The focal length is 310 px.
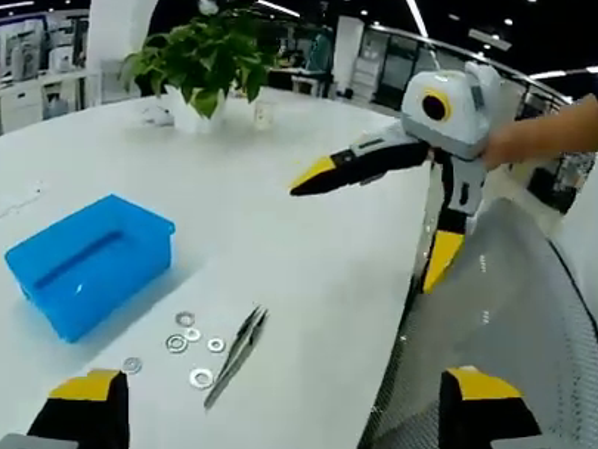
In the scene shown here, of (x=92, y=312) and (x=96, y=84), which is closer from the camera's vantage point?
(x=92, y=312)

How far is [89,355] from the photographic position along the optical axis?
0.21 metres

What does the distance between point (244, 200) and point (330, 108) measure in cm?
121.1

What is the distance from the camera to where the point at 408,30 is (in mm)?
5317

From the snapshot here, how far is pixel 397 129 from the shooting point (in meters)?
0.28

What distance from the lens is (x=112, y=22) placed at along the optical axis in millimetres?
2118

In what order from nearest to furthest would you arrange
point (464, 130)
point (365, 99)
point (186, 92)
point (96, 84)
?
point (464, 130) → point (186, 92) → point (96, 84) → point (365, 99)

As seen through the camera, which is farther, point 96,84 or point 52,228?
point 96,84

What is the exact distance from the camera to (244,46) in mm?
663

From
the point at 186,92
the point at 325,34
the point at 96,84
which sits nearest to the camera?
the point at 186,92

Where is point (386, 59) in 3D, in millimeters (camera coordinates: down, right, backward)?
(-3475, 1868, -5767)

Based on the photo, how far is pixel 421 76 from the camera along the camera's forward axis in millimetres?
226

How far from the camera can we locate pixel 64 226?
28.5 cm

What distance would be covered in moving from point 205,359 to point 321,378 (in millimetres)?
102

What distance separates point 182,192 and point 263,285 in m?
0.25

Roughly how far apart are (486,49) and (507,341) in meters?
6.71

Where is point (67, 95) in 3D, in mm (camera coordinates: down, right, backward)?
(-1640, -2805, -2811)

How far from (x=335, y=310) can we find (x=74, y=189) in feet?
1.54

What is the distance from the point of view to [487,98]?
20.7 cm

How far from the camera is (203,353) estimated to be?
24.8 centimetres

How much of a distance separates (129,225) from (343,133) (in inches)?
34.22

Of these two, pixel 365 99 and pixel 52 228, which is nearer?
pixel 52 228

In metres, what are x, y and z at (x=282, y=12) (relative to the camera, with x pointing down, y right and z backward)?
(-4.192, -0.257, -5.139)
